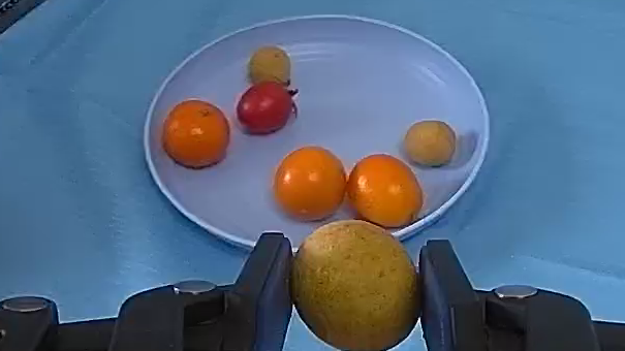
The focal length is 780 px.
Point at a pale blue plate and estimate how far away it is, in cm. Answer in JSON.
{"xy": [368, 78], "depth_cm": 48.9}
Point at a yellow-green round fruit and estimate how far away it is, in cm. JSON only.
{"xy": [351, 275], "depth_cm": 12.3}
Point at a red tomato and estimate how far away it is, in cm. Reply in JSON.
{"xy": [264, 106], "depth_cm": 44.7}
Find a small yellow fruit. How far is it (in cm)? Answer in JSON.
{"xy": [431, 145], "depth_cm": 42.8}
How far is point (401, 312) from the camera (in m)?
0.123
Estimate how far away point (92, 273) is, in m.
0.373
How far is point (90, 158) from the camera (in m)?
0.433
